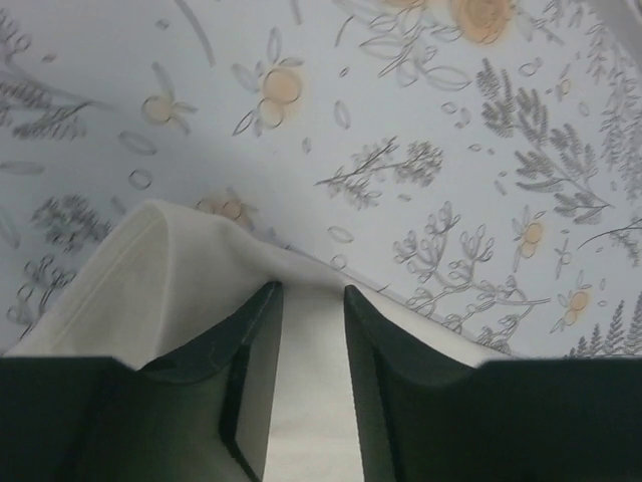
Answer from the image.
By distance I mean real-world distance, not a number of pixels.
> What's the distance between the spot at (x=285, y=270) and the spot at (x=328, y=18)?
9.0 centimetres
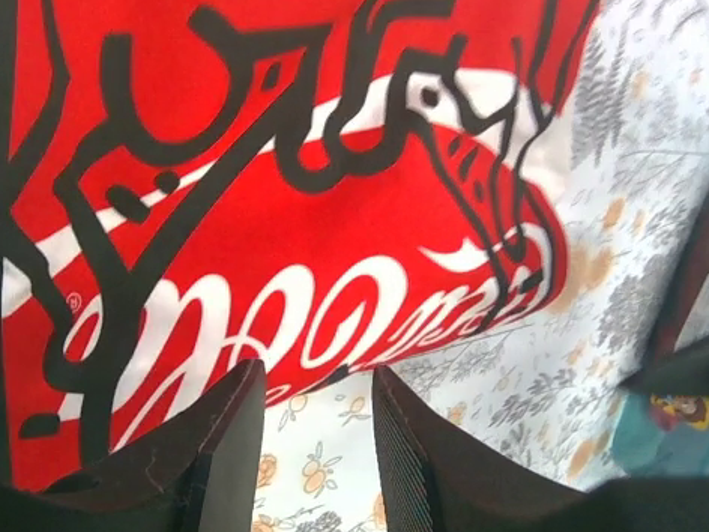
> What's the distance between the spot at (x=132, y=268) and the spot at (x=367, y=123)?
8.4 centimetres
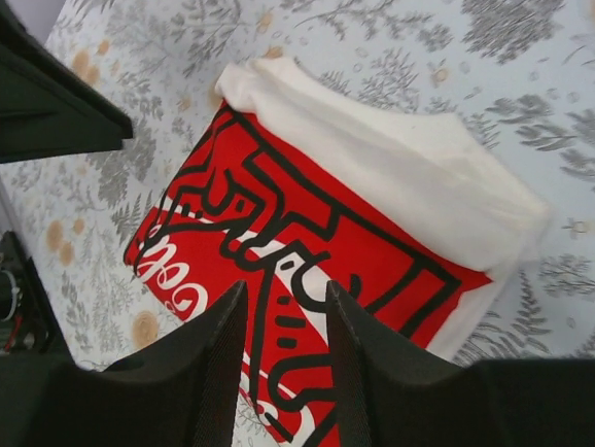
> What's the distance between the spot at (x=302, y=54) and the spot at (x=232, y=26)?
9.3 centimetres
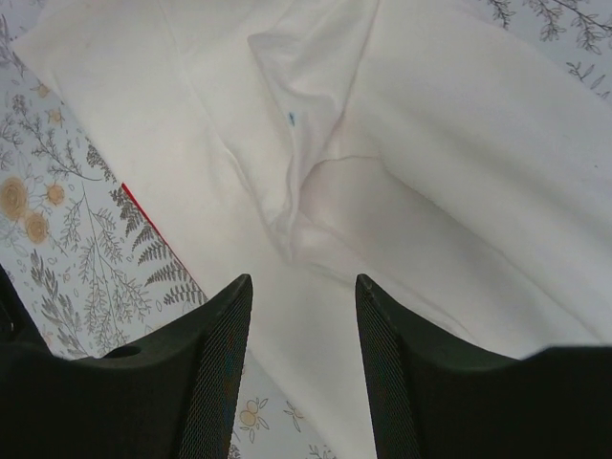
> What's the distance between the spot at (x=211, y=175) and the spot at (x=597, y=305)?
24.7 centimetres
